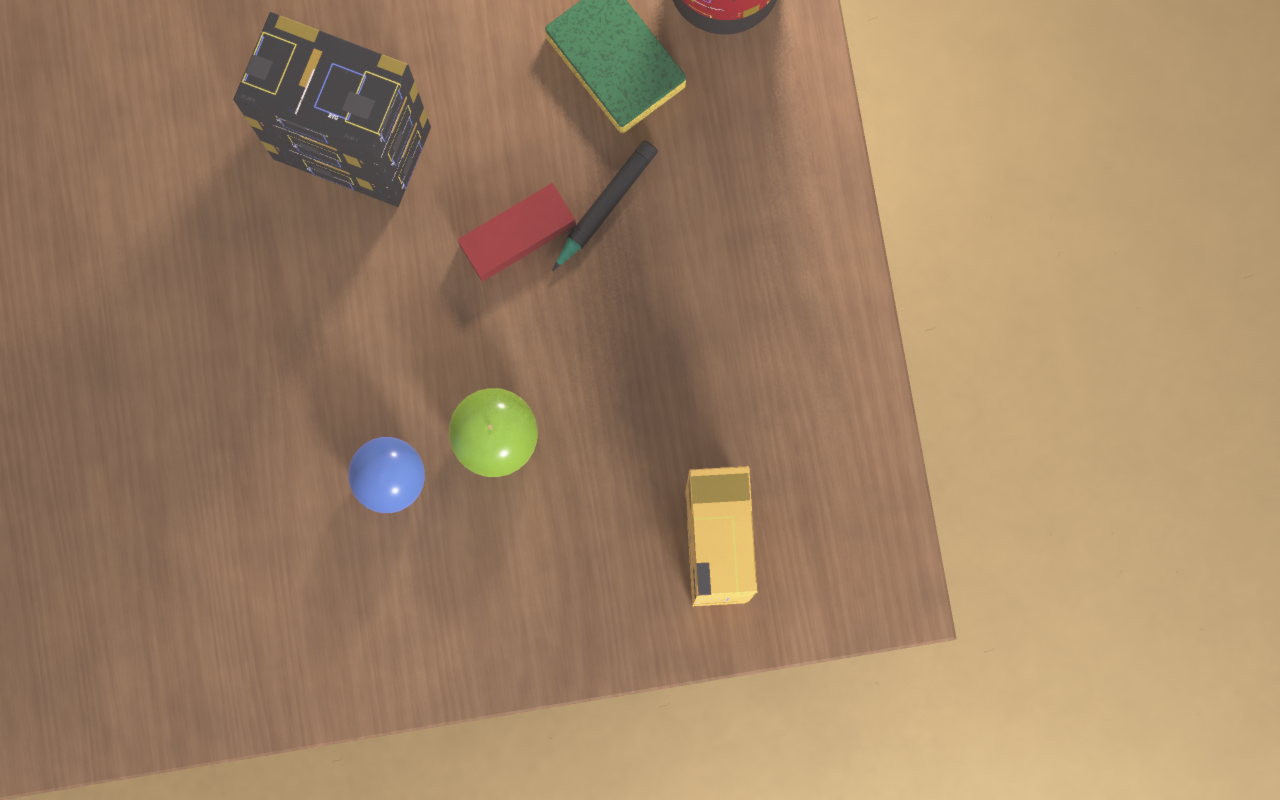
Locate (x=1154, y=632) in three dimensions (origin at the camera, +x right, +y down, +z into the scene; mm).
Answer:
(545, 246, 2571)

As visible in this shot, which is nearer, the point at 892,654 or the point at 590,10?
the point at 590,10

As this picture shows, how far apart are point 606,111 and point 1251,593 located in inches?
42.28

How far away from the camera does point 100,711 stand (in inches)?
71.47

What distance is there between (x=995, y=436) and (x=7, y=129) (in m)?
1.158

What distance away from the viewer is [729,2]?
179.6 centimetres

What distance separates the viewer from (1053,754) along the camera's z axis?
2555 mm

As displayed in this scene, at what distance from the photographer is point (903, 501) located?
183.5 centimetres

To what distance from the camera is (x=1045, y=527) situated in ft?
8.483

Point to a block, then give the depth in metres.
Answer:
(517, 232), 1.837 metres

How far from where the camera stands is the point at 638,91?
1848 millimetres

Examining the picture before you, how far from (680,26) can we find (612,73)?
0.242 feet

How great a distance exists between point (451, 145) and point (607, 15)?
156 mm

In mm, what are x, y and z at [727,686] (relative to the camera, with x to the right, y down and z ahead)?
(92, 303, 2565)

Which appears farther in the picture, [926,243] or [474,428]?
[926,243]

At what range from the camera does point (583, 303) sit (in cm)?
185.4

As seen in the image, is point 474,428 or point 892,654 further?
point 892,654

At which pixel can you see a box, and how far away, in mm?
(334, 109), 1684 mm

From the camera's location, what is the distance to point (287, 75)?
1687 millimetres
